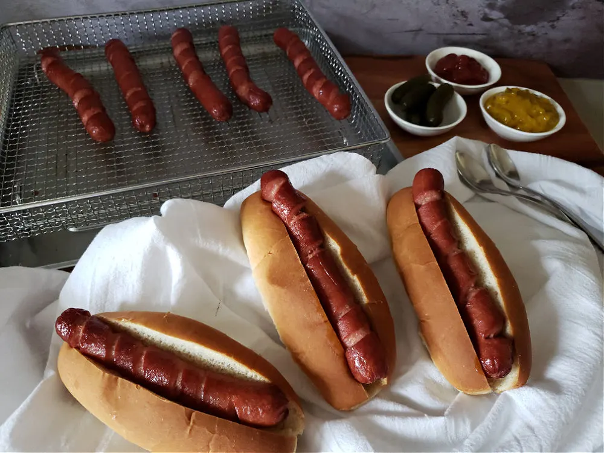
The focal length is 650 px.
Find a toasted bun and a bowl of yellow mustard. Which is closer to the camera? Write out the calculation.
Toasted bun: pixel (306, 304), depth ≈ 39.5 cm
Bowl of yellow mustard: pixel (521, 113), depth ≈ 54.4 cm
Compare the depths: 39.5 < 54.4
Closer: toasted bun
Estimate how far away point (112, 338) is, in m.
0.374
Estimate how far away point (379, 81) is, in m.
0.600
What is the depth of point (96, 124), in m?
0.489
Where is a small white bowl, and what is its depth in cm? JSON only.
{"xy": [513, 131], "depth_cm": 53.5}
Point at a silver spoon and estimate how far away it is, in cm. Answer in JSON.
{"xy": [487, 186], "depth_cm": 49.0}
